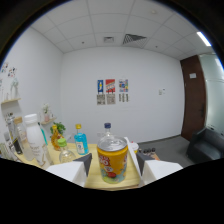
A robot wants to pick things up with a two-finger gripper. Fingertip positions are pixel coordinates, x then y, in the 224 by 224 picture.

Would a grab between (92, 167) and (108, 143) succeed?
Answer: Yes

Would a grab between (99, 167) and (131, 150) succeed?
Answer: Yes

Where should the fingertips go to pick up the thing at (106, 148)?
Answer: [[88, 155], [135, 154]]

